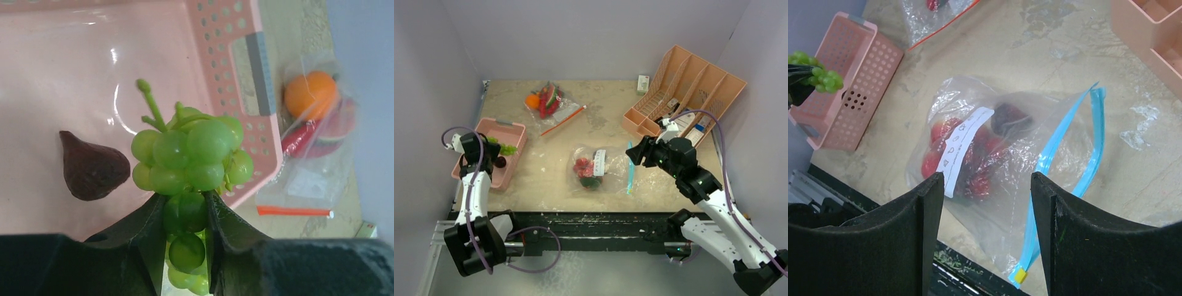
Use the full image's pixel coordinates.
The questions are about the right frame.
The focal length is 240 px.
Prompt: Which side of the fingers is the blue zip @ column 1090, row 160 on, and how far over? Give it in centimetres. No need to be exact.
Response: 13 cm to the right, more or less.

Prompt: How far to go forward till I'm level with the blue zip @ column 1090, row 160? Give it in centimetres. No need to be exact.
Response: Approx. 10 cm.

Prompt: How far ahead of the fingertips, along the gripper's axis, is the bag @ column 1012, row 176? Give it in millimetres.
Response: I'd say 55 mm.

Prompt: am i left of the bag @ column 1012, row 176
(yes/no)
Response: yes

